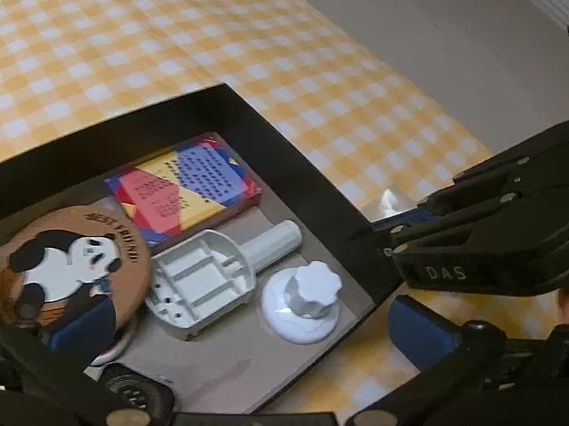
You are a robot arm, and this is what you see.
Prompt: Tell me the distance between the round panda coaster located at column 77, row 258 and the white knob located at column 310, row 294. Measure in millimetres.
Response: about 133 mm

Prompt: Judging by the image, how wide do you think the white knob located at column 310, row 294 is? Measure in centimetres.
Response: about 3 cm

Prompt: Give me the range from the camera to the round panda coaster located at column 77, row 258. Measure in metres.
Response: about 0.22 m

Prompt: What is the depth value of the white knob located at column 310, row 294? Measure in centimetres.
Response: about 23 cm

